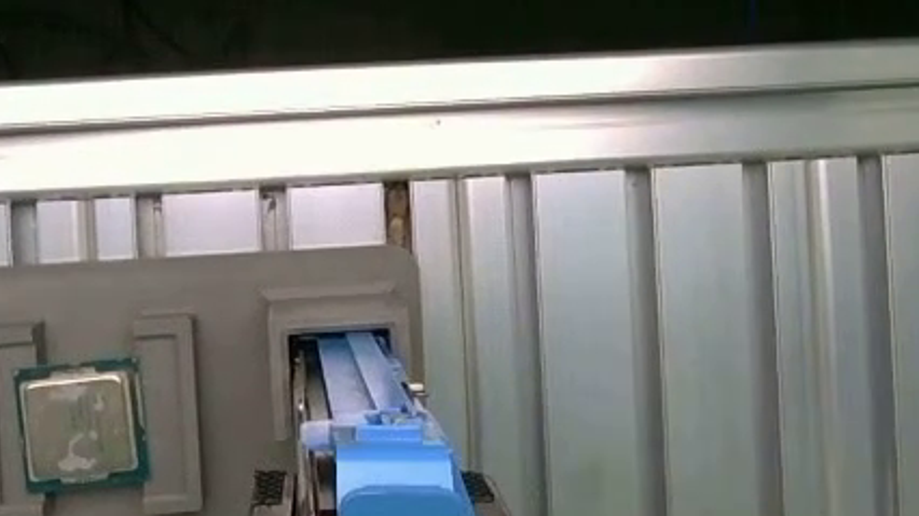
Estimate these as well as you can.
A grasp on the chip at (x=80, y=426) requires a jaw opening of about 4 cm.
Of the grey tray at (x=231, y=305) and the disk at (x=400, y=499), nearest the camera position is the disk.
